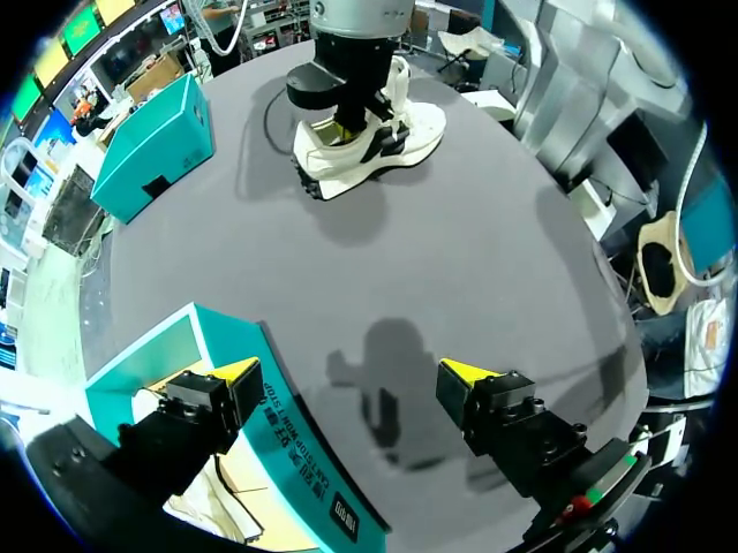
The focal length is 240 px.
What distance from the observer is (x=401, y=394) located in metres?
0.274

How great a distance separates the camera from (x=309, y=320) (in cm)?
30.6

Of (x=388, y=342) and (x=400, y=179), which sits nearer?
(x=388, y=342)

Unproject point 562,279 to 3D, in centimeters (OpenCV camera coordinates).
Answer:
(33.5, 0.6, 30.5)

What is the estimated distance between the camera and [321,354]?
0.293 meters

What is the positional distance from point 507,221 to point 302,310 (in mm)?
344

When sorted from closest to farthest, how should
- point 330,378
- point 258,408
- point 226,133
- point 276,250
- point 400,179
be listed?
point 258,408 < point 330,378 < point 276,250 < point 400,179 < point 226,133

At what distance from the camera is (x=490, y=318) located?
0.296 m

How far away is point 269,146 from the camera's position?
0.411 m

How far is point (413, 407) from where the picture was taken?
0.878 ft

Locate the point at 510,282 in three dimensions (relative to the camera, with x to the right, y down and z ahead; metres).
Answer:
(0.217, 0.010, 0.310)

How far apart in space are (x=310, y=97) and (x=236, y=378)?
9.67 inches

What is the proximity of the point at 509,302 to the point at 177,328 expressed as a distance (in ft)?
1.325

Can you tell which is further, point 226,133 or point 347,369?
point 226,133

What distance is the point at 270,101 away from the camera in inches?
18.53

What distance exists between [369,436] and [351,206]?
0.321m

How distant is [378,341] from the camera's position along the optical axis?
29.6cm

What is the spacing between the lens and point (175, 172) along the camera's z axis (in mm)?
383

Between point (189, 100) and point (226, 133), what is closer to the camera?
point (189, 100)

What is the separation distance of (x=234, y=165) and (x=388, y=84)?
12.85 inches

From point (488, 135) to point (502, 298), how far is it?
13.94 inches

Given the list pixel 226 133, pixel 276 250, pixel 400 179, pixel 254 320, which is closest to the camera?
pixel 254 320

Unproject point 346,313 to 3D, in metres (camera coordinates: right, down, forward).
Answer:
(-0.019, 0.048, 0.308)
